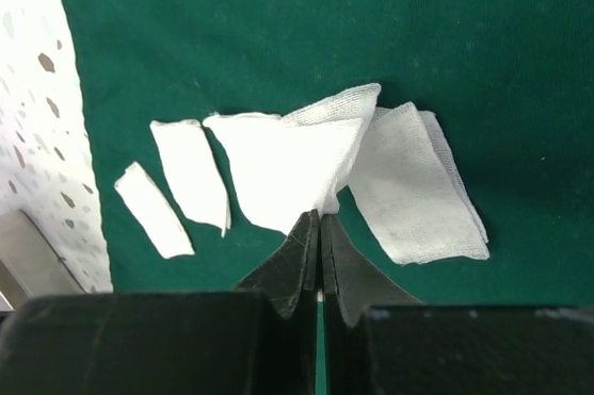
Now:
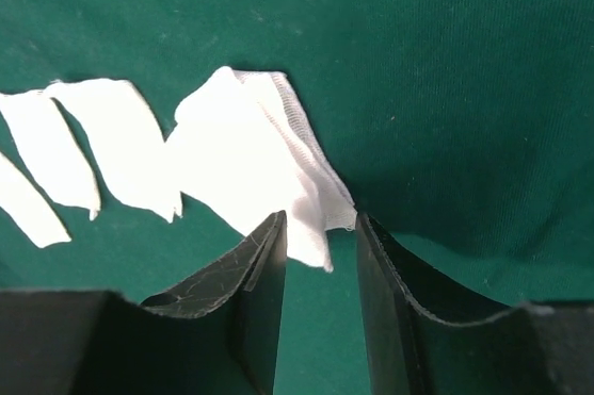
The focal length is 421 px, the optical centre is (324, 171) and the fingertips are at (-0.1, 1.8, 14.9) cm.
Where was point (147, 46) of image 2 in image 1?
[301, 85]
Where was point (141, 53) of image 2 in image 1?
[295, 91]
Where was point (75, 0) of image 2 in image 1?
[241, 45]
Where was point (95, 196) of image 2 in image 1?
[226, 215]
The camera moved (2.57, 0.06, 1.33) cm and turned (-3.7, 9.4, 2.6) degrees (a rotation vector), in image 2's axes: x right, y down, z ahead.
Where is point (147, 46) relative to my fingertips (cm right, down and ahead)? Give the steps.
Match in image 1: (301, 85)
Lens distortion: small
With the camera's turn undone = (301, 85) rotated by (3.7, -9.4, -2.6) degrees = (225, 57)
Shift in x = 225 - 147 = 78 px
Pixels from centre = 225 - 324 = -99 px
Depth = (focal length * move right - pixels from centre * move ahead) / shift = (421 * 2.57 - (-99) * 1.33) / 78 = (1081.97 - (-131.67)) / 78 = 1213.64 / 78 = 15.6 cm
Right of the camera = (x - centre x) * depth / focal length = (147 - 324) * 15.6 / 421 = -6.6 cm
Down from the camera = (y - centre y) * depth / focal length = (46 - 171) * 15.6 / 421 = -4.6 cm
From the fingertips = (right, down, depth) - fingertips = (-6.6, -4.6, 15.6) - (-0.1, 1.8, 14.9) = (-6.5, -6.4, 0.7) cm
Between the fingers? no
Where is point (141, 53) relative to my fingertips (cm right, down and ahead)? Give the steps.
Match in image 1: (295, 91)
Lens distortion: small
With the camera's turn undone = (295, 91) rotated by (3.7, -9.4, -2.6) degrees = (219, 63)
Shift in x = 219 - 141 = 78 px
Pixels from centre = 219 - 324 = -105 px
Depth = (focal length * move right - pixels from centre * move ahead) / shift = (421 * 2.57 - (-105) * 1.33) / 78 = (1081.97 - (-139.65)) / 78 = 1221.62 / 78 = 15.7 cm
Right of the camera = (x - centre x) * depth / focal length = (141 - 324) * 15.7 / 421 = -6.8 cm
Down from the camera = (y - centre y) * depth / focal length = (53 - 171) * 15.7 / 421 = -4.4 cm
From the fingertips = (right, down, depth) - fingertips = (-6.8, -4.4, 15.7) - (-0.1, 1.8, 14.9) = (-6.7, -6.2, 0.8) cm
Between the fingers? no
